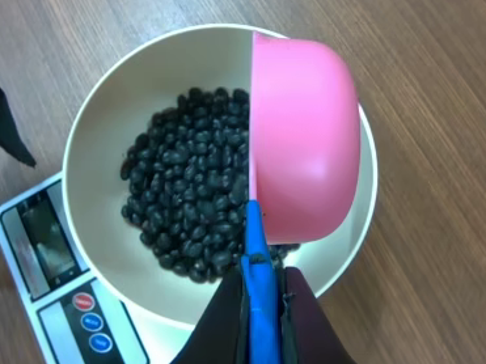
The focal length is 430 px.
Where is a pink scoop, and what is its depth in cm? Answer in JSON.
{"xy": [303, 106], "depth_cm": 12.6}
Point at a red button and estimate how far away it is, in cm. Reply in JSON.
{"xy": [81, 301], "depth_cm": 28.0}
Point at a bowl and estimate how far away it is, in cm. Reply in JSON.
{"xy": [198, 55], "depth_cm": 26.9}
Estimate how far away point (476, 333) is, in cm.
30.3
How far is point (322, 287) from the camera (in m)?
0.210
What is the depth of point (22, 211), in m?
0.296
